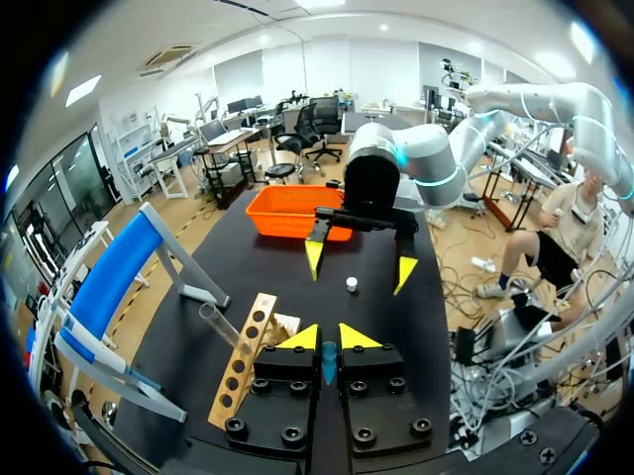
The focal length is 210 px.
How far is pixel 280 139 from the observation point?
219.8 cm

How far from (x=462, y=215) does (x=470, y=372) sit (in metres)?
1.627

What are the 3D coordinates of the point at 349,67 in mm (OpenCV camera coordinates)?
(479, -4016, 3380)

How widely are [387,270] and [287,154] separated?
127.86 inches

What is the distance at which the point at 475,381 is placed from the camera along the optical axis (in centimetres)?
74.1

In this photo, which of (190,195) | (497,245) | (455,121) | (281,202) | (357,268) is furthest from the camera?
(455,121)

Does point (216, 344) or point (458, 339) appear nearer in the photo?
point (216, 344)

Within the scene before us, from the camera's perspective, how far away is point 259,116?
4.137 m

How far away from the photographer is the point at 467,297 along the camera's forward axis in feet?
3.973

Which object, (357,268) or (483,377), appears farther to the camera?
(483,377)

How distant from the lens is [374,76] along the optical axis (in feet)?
11.278

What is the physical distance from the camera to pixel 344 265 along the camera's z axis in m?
0.500

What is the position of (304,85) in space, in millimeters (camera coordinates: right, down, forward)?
(-547, -3866, 3885)

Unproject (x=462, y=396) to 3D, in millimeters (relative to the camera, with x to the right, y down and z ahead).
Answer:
(690, 763, 709)

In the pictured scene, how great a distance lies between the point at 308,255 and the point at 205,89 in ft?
21.459

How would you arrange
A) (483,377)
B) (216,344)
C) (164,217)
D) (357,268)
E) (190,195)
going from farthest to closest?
(190,195), (164,217), (483,377), (357,268), (216,344)

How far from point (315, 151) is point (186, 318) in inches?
119.35

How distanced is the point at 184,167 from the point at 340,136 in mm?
3422

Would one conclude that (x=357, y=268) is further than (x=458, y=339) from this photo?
No

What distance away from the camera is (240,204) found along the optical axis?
731 millimetres

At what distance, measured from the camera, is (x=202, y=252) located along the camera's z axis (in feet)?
1.813

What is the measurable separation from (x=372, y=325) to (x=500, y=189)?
342.5 cm

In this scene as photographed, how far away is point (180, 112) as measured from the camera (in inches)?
132.69
